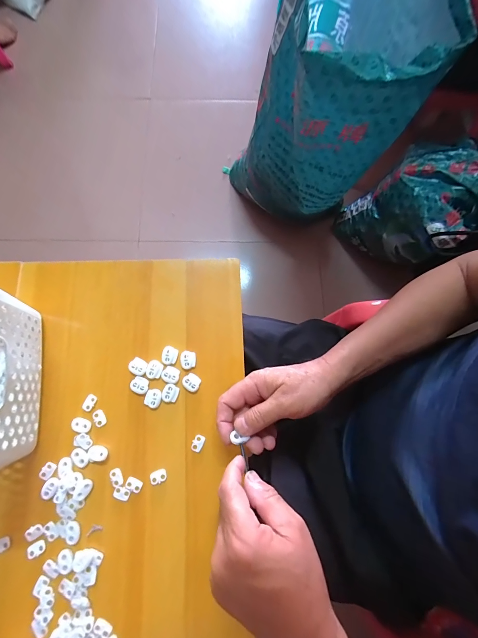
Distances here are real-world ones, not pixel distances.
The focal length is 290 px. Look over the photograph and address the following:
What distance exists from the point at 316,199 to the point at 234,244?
0.335 metres

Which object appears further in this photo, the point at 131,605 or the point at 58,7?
the point at 58,7

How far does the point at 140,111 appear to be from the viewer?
1.049m

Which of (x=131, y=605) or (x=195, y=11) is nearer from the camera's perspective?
(x=131, y=605)

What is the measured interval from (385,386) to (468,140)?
0.706 m

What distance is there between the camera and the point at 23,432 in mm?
318

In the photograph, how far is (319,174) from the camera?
0.659 meters

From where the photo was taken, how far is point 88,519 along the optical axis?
1.074 ft

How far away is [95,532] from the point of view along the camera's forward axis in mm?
324

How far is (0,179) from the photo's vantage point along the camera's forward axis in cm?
112.4

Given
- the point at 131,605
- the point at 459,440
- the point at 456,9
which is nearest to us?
the point at 459,440

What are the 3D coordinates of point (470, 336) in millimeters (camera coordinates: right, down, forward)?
(269, 21, 337)

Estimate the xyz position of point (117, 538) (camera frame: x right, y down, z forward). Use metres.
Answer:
(-0.136, 0.246, 0.324)

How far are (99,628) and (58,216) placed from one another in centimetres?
127.8

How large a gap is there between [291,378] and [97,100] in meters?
1.374

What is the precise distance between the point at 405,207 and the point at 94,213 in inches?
42.39

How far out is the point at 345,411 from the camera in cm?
39.3

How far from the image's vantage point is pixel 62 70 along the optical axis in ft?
4.298

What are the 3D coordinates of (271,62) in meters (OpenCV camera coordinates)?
(0.068, -0.536, 0.607)

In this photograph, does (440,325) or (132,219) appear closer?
(440,325)

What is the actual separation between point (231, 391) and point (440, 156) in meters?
0.794

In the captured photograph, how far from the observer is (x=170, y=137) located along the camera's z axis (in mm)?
1076

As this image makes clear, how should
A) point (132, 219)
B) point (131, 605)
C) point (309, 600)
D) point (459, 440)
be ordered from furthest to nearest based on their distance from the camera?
1. point (132, 219)
2. point (131, 605)
3. point (459, 440)
4. point (309, 600)
